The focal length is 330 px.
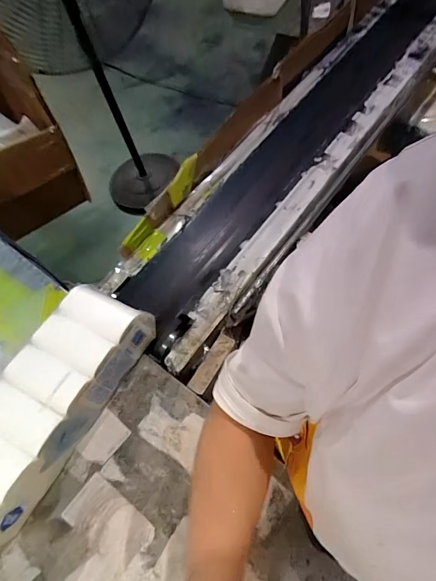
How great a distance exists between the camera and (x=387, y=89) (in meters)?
0.923

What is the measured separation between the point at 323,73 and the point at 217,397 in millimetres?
1055

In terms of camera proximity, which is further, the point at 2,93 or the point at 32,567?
the point at 2,93

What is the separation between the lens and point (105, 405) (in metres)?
0.569

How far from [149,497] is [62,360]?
0.249 meters

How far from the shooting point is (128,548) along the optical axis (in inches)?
18.15

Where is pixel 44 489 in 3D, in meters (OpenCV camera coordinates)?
(-0.264, 0.309, 0.504)

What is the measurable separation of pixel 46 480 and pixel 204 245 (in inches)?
19.22

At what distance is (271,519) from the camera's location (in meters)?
0.446

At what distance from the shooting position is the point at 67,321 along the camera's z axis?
0.554m

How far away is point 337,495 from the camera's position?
211mm

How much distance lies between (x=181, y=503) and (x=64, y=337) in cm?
31.5

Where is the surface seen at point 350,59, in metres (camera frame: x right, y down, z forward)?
(0.402, -0.677, 1.035)

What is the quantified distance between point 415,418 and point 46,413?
0.498m

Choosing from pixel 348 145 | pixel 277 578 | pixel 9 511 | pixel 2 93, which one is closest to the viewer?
pixel 277 578

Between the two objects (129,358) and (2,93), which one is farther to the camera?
(2,93)

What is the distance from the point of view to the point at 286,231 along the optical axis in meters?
0.703

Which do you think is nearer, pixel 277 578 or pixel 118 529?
pixel 277 578

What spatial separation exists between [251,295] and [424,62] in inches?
36.11

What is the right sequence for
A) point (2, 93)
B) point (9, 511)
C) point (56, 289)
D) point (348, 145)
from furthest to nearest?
point (2, 93) → point (348, 145) → point (56, 289) → point (9, 511)

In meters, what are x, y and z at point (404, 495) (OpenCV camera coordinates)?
(0.108, 0.119, 0.171)

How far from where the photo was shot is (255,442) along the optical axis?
0.898 feet

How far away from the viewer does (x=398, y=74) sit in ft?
3.148
